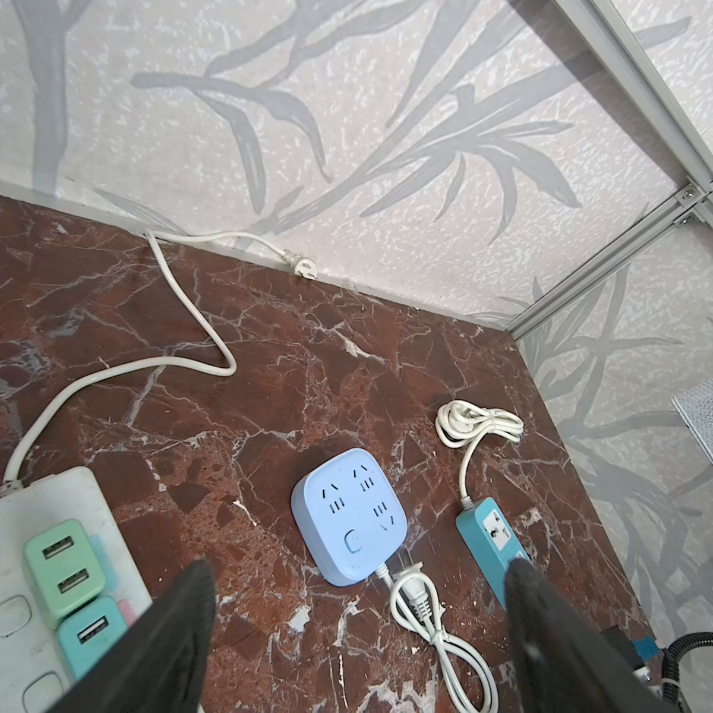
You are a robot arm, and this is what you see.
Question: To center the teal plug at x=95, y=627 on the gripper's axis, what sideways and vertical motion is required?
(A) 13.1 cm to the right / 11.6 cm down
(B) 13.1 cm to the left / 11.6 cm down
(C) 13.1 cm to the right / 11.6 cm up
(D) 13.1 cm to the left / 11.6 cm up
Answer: (B) 13.1 cm to the left / 11.6 cm down

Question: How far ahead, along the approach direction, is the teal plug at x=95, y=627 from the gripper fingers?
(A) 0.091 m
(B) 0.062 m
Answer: (B) 0.062 m

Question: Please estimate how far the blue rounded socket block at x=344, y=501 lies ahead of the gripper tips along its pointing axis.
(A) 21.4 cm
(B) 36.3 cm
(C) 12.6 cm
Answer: (A) 21.4 cm

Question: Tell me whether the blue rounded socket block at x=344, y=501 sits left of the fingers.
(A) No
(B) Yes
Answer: (B) Yes

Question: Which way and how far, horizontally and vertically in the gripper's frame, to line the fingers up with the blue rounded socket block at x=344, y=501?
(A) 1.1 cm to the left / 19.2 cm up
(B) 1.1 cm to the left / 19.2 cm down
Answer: (B) 1.1 cm to the left / 19.2 cm down

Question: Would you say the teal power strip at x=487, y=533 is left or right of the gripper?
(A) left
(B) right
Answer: (B) right

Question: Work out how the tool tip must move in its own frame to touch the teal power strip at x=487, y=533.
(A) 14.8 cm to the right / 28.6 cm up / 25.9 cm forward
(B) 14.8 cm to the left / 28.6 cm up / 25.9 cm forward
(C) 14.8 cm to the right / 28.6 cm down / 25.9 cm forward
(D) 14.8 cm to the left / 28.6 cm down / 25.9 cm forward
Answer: (C) 14.8 cm to the right / 28.6 cm down / 25.9 cm forward

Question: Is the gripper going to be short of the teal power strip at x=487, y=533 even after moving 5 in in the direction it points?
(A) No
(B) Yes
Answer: (B) Yes

